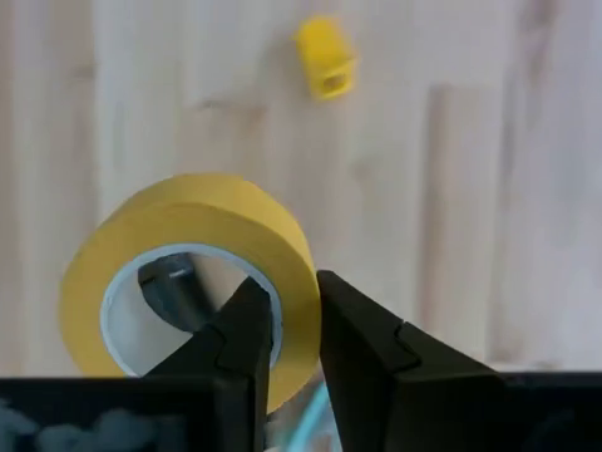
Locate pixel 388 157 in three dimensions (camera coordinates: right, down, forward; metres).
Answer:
(0.046, -0.037, 0.225)

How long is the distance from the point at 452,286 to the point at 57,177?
224 mm

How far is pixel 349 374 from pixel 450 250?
0.562 feet

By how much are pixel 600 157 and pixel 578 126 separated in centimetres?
2.1

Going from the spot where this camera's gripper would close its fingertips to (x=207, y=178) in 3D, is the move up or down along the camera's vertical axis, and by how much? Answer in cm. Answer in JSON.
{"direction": "up", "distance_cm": 3.1}

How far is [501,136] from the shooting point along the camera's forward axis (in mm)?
231

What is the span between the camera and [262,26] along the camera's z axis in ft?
0.692

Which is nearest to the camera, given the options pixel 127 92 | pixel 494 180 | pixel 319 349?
pixel 319 349

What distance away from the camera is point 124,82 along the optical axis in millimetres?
205

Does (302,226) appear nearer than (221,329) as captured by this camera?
No

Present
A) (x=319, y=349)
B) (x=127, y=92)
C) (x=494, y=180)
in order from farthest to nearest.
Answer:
1. (x=494, y=180)
2. (x=127, y=92)
3. (x=319, y=349)

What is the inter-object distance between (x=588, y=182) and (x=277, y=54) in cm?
18.4

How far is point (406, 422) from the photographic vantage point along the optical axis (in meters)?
0.059

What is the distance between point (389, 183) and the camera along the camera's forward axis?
227 millimetres

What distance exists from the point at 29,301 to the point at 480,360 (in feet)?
0.842

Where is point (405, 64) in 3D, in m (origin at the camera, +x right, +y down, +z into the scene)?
(0.055, -0.085, 0.221)

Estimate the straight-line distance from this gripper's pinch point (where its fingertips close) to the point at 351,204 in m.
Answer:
0.123

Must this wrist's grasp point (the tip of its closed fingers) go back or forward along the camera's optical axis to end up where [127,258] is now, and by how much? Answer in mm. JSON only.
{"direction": "back", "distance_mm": 20}

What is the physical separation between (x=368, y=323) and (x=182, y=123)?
0.170 meters

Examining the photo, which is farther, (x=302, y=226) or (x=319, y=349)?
(x=302, y=226)

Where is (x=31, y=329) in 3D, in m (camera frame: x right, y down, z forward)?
(-0.150, 0.058, 0.213)

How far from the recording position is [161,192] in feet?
0.318

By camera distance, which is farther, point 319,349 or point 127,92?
point 127,92

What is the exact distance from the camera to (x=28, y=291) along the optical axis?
210 millimetres

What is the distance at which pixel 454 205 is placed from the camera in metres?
0.232

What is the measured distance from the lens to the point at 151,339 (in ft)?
0.358

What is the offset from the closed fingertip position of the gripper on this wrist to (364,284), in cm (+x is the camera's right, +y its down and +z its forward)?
(3.5, 1.4, 12.1)
